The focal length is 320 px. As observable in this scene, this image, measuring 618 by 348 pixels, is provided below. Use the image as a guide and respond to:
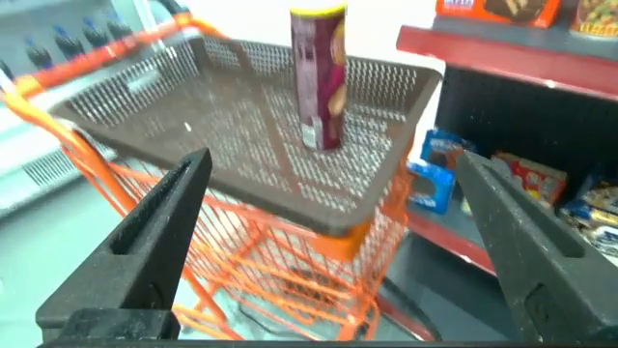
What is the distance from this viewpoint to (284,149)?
0.52 m

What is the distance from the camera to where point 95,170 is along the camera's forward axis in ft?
1.61

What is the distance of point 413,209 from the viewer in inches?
30.25

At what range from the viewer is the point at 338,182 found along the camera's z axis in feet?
1.54

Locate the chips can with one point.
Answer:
(320, 77)

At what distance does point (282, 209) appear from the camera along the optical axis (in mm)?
337

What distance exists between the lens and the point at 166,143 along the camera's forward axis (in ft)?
1.81
